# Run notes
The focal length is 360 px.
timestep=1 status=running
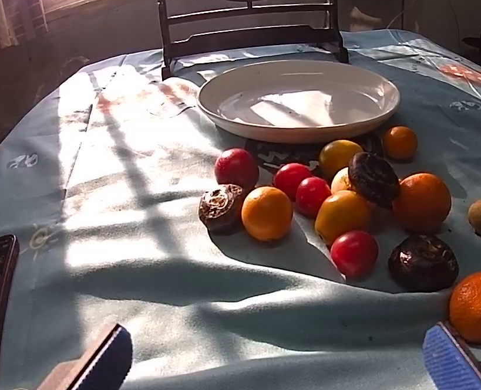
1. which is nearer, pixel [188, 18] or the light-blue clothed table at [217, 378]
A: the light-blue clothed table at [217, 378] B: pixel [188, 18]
A
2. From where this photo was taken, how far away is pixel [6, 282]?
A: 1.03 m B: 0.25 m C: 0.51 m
B
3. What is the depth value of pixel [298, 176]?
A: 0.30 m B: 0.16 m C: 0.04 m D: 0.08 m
A
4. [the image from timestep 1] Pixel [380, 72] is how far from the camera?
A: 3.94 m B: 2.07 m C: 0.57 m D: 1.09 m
C
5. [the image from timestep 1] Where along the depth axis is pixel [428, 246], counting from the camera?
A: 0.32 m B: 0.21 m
B
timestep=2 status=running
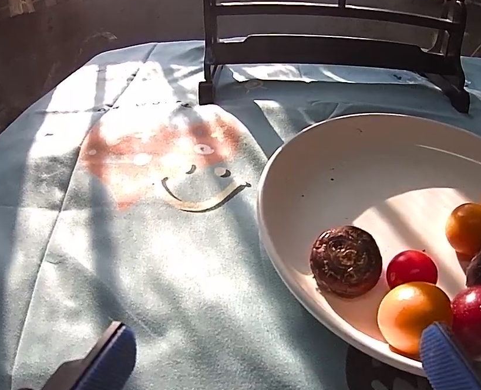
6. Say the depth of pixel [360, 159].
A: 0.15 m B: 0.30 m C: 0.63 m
B
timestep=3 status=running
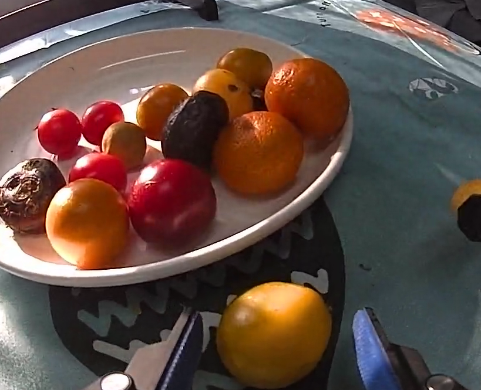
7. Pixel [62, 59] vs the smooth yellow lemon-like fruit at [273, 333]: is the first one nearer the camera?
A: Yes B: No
B
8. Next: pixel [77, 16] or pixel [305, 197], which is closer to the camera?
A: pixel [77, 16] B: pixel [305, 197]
B
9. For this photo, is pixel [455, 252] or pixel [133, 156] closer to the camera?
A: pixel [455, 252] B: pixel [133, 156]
A
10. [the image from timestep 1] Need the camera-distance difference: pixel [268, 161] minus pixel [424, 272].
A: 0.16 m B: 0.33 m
A
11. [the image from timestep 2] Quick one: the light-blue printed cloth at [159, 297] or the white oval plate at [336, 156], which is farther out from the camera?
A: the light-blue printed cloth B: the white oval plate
B
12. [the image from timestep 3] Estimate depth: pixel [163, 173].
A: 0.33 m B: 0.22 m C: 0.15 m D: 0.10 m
C
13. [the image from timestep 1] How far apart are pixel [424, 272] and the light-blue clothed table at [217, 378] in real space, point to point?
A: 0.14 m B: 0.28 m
A
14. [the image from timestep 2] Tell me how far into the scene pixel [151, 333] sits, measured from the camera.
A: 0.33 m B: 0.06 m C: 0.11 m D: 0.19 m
D
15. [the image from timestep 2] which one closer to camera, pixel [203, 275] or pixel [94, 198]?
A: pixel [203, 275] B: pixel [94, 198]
A
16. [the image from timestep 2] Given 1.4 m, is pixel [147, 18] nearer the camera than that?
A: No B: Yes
B
